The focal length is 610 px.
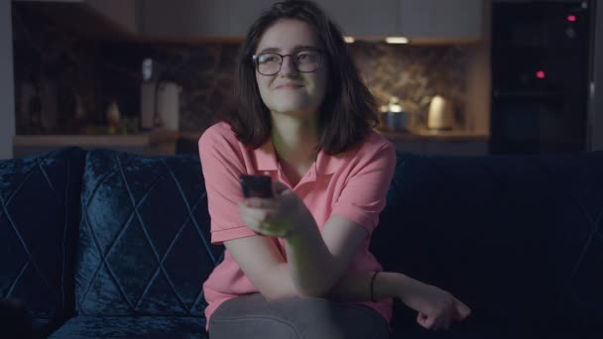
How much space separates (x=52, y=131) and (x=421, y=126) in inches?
101

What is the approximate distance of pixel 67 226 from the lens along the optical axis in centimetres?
153

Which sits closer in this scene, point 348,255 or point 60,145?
point 348,255

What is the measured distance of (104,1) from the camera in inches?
119

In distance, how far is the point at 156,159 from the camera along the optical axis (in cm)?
160

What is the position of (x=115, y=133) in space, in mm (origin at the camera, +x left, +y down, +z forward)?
(950, -185, 3121)

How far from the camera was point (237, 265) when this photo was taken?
1212mm

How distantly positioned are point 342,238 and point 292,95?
295mm

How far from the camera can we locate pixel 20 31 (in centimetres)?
274

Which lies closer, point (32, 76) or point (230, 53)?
point (32, 76)

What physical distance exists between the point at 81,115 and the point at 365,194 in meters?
2.97

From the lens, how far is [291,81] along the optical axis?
119cm

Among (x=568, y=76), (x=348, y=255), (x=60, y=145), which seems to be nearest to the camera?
(x=348, y=255)

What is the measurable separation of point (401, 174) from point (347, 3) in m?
2.86

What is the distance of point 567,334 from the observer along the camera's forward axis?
4.52 feet

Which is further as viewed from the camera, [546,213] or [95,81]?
[95,81]

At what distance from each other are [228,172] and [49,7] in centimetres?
202

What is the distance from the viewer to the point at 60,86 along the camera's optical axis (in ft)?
10.9

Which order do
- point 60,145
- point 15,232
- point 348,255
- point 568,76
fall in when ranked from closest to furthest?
point 348,255 → point 15,232 → point 60,145 → point 568,76

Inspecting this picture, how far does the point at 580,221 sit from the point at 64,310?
1.28m

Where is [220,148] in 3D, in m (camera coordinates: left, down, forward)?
(0.16, -0.04, 1.25)

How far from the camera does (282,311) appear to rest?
3.41ft

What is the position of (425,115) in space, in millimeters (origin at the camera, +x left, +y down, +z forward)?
(-920, -399, 4516)
